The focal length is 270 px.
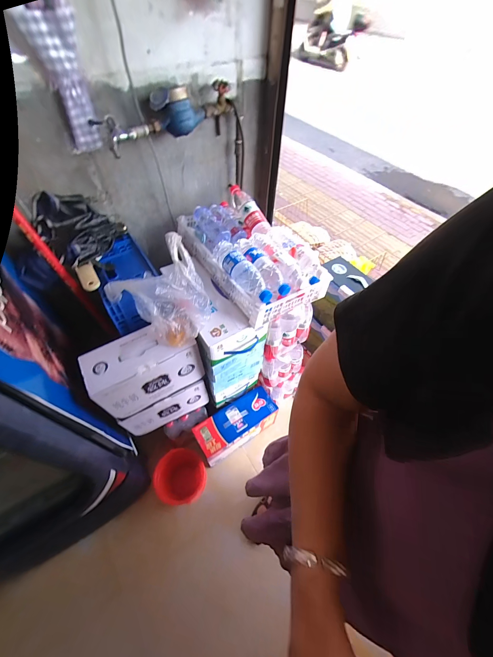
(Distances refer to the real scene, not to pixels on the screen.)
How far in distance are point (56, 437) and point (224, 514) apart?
0.70 meters

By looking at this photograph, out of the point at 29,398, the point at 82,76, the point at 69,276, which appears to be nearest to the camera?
the point at 29,398

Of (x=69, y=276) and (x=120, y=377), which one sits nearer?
(x=120, y=377)

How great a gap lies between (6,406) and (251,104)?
3.221 ft

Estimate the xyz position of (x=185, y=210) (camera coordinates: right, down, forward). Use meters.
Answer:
(-0.215, -0.416, 0.961)

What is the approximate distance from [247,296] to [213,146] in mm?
548

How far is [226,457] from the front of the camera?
113.7 centimetres

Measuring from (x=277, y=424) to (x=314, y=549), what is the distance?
104.0 cm

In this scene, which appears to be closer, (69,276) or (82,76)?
(82,76)

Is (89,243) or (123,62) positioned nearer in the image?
(123,62)

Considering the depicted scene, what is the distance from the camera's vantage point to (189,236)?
0.85m

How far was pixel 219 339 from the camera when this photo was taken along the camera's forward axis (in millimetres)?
715

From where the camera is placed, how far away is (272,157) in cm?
98.0

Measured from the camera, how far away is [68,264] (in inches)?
29.57

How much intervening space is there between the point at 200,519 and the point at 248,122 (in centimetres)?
135.2

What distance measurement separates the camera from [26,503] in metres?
0.70

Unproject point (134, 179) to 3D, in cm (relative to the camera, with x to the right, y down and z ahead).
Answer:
(-33.3, -44.5, 81.4)

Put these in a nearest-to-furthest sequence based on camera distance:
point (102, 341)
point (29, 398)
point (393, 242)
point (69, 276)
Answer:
point (29, 398) → point (69, 276) → point (102, 341) → point (393, 242)

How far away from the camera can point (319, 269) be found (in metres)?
0.75

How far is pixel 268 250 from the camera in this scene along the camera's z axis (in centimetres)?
76.5

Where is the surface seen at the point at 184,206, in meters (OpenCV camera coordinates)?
(-0.218, -0.426, 0.954)

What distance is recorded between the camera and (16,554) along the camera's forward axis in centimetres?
78.8

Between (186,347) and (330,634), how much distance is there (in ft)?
1.96
